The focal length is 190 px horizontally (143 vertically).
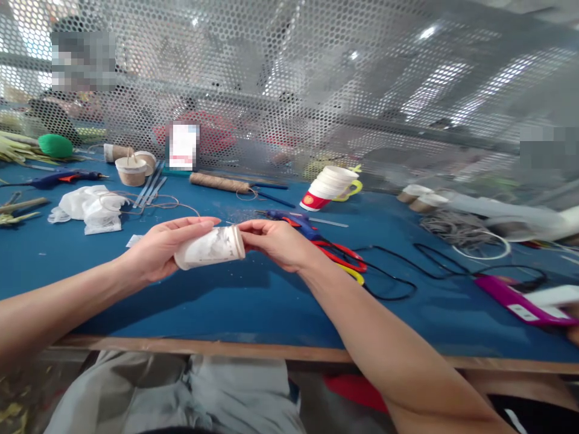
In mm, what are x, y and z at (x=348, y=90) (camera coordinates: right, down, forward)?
(561, -1782, 2421)

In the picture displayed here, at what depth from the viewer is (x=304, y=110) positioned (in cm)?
234.8

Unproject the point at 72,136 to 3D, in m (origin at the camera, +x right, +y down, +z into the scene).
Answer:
(-0.586, -0.308, 0.349)

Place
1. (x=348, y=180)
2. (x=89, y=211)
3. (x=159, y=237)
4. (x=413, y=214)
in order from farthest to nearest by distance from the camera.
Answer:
(x=413, y=214), (x=348, y=180), (x=89, y=211), (x=159, y=237)

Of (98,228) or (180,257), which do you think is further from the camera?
(98,228)

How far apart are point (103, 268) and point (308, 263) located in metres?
0.213

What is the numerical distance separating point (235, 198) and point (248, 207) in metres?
0.047

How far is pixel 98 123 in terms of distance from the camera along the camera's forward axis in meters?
0.360

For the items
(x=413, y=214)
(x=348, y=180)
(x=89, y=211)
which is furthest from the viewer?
(x=413, y=214)

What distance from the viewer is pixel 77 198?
0.751ft

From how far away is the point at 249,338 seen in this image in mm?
233

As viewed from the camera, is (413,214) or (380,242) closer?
(380,242)

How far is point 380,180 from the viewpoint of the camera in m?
0.975

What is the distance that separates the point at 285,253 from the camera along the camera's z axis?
24.1 cm

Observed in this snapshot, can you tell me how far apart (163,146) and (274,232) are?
508 mm

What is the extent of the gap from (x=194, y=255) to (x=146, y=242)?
0.055 metres

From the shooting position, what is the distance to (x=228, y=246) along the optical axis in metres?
0.199

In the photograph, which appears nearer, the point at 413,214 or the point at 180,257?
the point at 180,257

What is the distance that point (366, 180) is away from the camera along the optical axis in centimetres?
94.6

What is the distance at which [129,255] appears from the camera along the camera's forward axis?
0.144 metres

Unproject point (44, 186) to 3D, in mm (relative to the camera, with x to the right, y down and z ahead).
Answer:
(-476, -84, 231)

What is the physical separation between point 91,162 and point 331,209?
71.2 centimetres

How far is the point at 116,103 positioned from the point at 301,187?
2.019 feet
